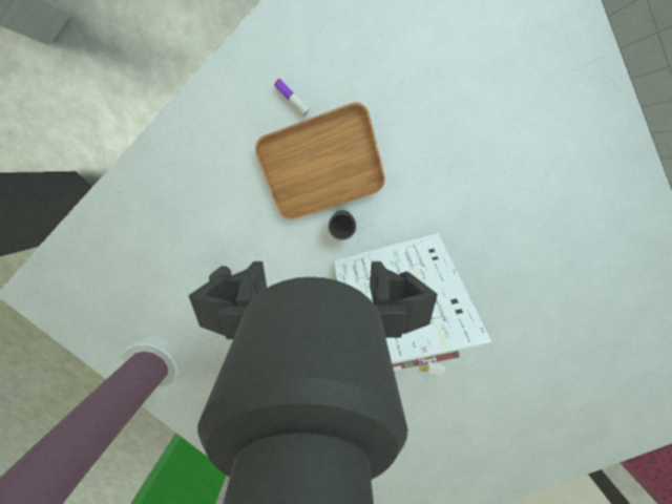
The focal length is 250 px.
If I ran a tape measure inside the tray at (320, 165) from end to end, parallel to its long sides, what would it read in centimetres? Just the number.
13.3

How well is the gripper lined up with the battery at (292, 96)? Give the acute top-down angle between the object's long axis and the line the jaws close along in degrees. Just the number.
43

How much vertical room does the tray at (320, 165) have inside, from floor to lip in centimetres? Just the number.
1.0

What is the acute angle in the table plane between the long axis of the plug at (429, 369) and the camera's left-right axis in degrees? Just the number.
6

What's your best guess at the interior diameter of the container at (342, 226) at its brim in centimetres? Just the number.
2.9

